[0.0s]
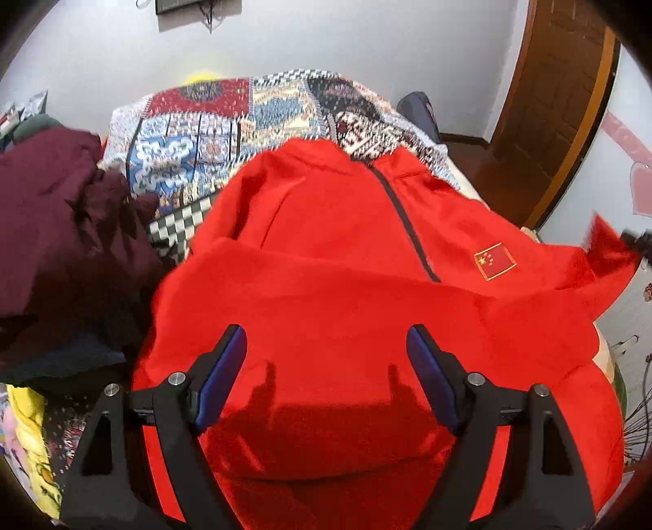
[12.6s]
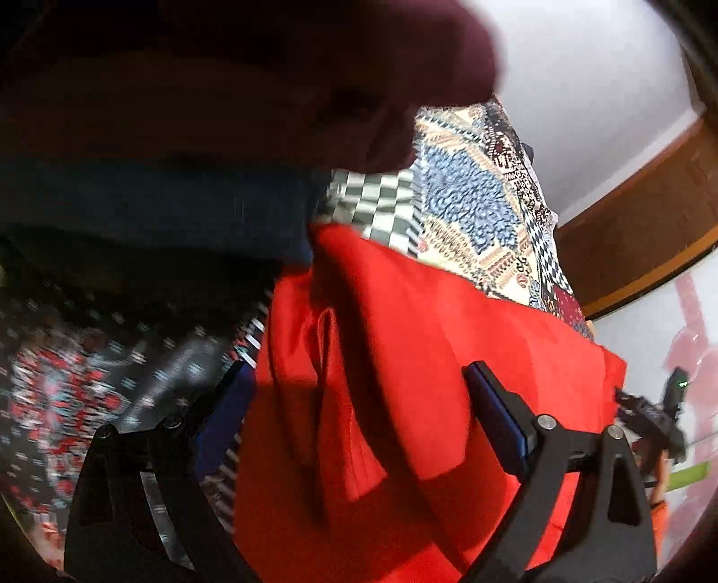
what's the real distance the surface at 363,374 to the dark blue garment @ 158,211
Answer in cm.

8.5 cm

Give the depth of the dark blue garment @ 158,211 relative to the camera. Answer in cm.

5.8 cm

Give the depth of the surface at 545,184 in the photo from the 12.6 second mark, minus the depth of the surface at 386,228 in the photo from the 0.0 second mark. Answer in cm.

126.1 cm

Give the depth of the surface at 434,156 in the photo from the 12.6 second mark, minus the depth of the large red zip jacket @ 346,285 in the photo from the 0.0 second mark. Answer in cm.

4.2 cm

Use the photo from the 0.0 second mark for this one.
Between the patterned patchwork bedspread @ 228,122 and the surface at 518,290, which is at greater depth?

the patterned patchwork bedspread @ 228,122

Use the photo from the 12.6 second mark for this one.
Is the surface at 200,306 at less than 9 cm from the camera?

no

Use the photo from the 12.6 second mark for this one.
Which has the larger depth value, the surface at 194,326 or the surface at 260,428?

the surface at 194,326

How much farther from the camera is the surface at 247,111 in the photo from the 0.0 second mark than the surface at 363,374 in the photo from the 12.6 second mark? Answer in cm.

36.5 cm

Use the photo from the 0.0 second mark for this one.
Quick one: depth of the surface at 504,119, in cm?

135.1 cm

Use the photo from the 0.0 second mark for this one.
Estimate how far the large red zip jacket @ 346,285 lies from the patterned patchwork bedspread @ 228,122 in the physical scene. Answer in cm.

43.5 cm

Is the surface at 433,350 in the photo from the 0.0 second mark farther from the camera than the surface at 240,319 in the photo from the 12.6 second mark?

no

